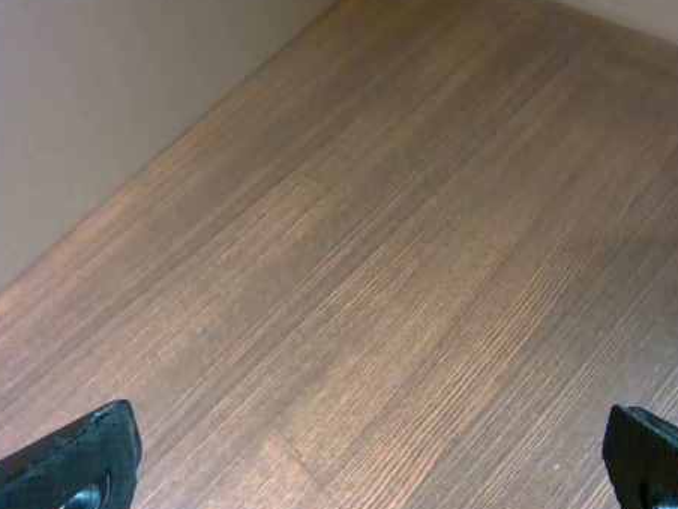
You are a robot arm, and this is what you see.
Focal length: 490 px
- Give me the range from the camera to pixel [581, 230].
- 14 in
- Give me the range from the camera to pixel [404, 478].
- 13 in
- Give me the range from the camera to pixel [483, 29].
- 19 in
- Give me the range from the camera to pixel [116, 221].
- 19 in
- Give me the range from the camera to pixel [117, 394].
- 16 in
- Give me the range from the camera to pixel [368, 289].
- 15 in
